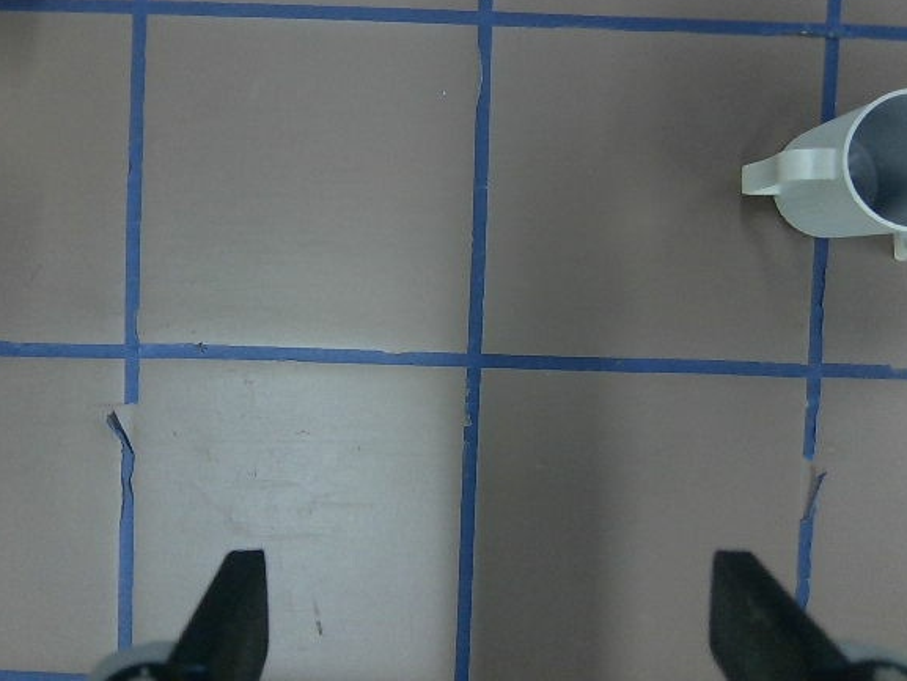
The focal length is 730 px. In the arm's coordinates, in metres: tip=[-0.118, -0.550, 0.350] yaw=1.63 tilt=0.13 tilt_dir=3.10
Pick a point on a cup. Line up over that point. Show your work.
Cup: at (819, 189)
Where the gripper would land: (443, 396)
Gap right in the picture ≈ 0.230 m
Gap up in the picture ≈ 0.131 m
Picture right, in the arm's axes = (cos(yaw), sin(yaw)) = (cos(1.63), sin(1.63)) = (-0.059, 0.998)
Picture up, in the arm's axes = (-sin(yaw), cos(yaw)) = (-0.998, -0.059)
Move = gap right × picture right + gap up × picture up = 0.230 × (-0.059, 0.998) + 0.131 × (-0.998, -0.059) = (-0.144, 0.222) m
Goal = tip + move = (-0.118, -0.550) + (-0.144, 0.222) = (-0.262, -0.328) m
Length of the move = √((-0.144)² + 0.222²) = 0.265 m
Lined up before moving (within 0.02 m)? 0.265 ≥ 0.02, so no
